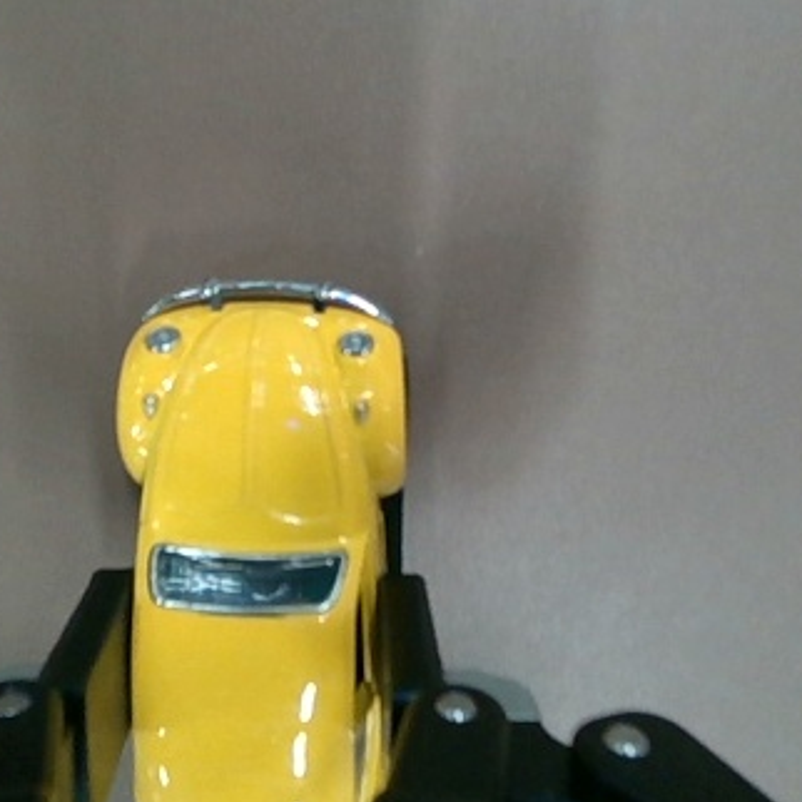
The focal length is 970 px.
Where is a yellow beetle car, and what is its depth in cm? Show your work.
Pixel: (252, 601)
Edges: (135, 576), (379, 576)
Apparent size = 379 - 135 = 244 px
True size ~ 3.5 cm
Depth = focal length * true size / apparent size = 970 * 3.5 / 244 = 13.9 cm
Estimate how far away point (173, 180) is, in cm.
16.5
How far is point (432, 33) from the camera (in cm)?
15.9
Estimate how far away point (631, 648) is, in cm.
17.4
